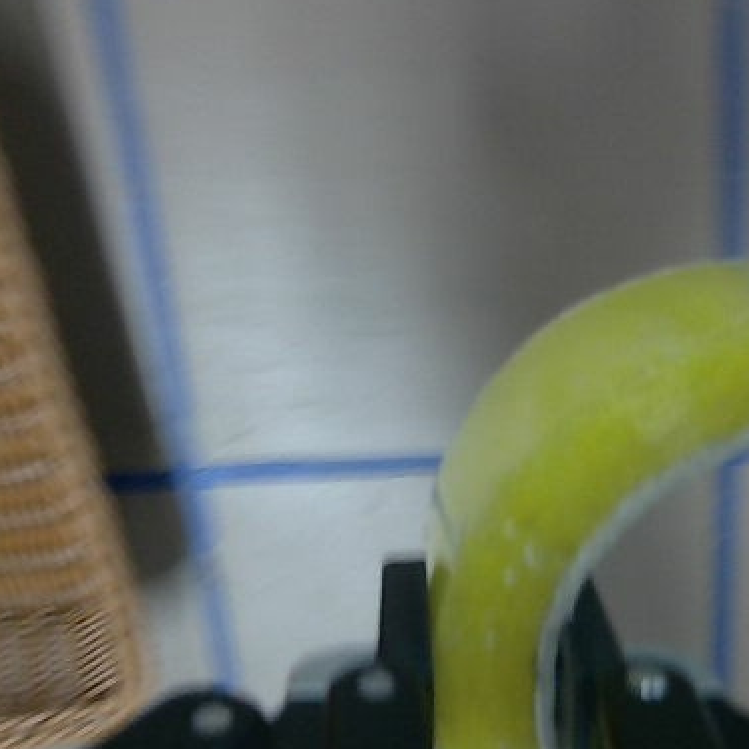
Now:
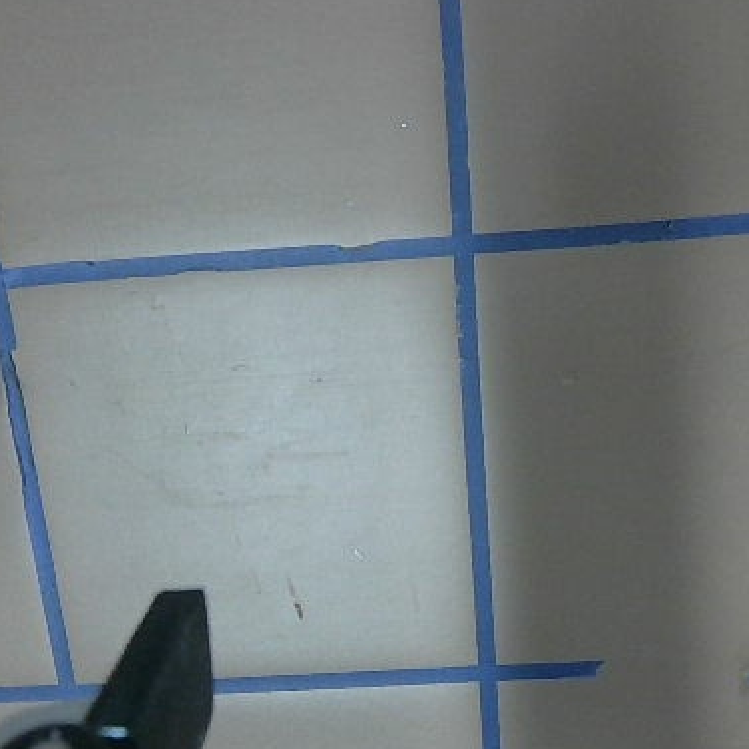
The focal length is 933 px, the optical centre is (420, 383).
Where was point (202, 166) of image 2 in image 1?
[440, 357]
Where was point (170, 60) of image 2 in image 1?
[414, 243]
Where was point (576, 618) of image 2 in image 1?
out of view
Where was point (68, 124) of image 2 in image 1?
[290, 309]
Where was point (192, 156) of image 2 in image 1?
[430, 346]
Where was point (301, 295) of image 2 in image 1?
hidden
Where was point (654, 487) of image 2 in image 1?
out of view
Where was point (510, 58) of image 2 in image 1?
out of view
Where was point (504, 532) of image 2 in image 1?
hidden
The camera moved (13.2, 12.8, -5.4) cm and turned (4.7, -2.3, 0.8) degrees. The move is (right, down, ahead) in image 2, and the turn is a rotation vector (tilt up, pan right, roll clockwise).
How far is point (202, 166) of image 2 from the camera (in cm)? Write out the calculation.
Match in image 1: (440, 357)
Lens distortion: small
With the camera's turn undone = (440, 357) rotated by (-4.7, 2.3, -0.8) degrees = (478, 433)
Disparity in x = 478 - 202 = 276 px
Pixels from centre = 478 - 420 = 58 px
Depth = (focal length × move right - pixels from centre × move ahead) / disparity = (933 × 13.2 - 58 × (-5.4)) / 276 = (12315.6 - (-313.2)) / 276 = 12628.8 / 276 = 45.8 cm
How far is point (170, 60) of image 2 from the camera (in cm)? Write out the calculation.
Match in image 1: (414, 243)
Lens distortion: small
With the camera's turn undone = (414, 243) rotated by (-4.7, 2.3, -0.8) degrees = (450, 320)
Disparity in x = 450 - 170 = 280 px
Pixels from centre = 450 - 420 = 30 px
Depth = (focal length × move right - pixels from centre × move ahead) / disparity = (933 × 13.2 - 30 × (-5.4)) / 280 = (12315.6 - (-162)) / 280 = 12477.6 / 280 = 44.6 cm
